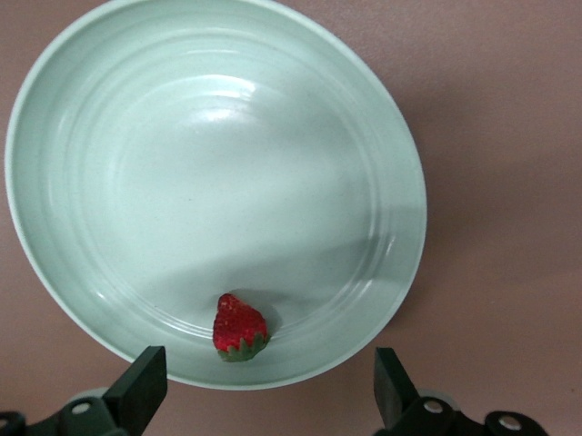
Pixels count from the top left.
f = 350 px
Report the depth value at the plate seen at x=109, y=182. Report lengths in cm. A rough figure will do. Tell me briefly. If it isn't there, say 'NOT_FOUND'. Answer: The depth is 18 centimeters.
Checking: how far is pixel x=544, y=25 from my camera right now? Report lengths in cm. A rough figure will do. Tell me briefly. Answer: Approximately 15 centimeters.
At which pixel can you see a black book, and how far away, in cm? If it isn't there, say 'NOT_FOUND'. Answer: NOT_FOUND
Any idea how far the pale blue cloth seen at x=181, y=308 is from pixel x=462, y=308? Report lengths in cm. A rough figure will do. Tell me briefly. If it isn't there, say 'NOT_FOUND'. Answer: NOT_FOUND
